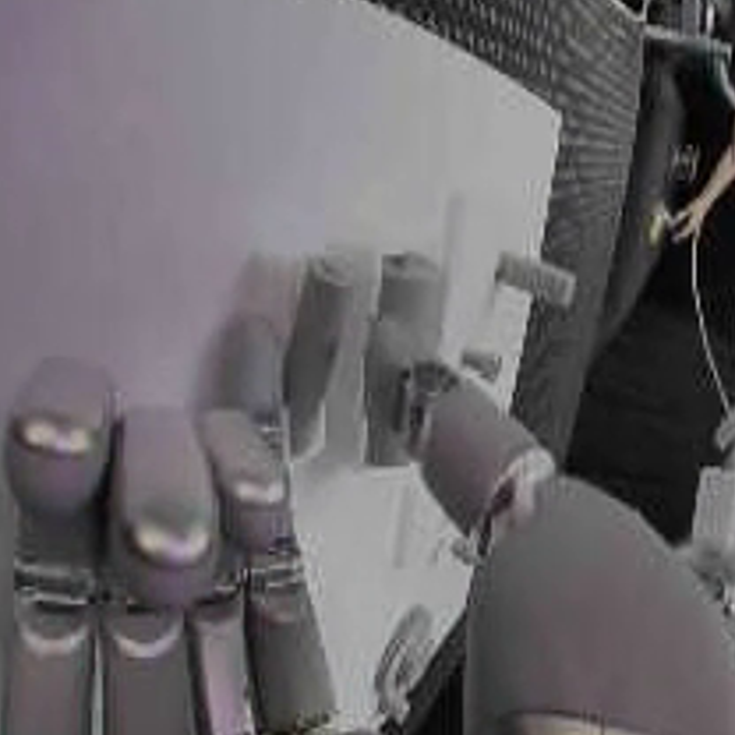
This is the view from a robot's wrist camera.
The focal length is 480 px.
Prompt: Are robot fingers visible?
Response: Yes, grey robot fingers are visible.

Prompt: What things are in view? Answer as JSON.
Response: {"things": ["grey robot fingers", "pale flat panel", "small grey cylindrical pieces", "dark textured surface", "thin pale cable"]}

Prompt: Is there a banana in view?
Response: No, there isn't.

Prompt: Identify the one closer to the camera: the point at (x=613, y=8) or the board at (x=40, y=111).
Response: the board at (x=40, y=111)

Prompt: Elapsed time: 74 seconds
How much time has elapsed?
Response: The elapsed time is 74 seconds.

Prompt: Determine whether the point at (x=277, y=65) is located at a distance greater than 6 centimeters from the camera.
Response: yes

Prompt: Could you work out the distance between the point at (x=524, y=107) and the board at (x=40, y=111), in cm?
Response: 25.1 centimeters

Prompt: How far are the point at (x=277, y=65) and the point at (x=132, y=199) from each other, in cm?
Response: 5.0 centimeters

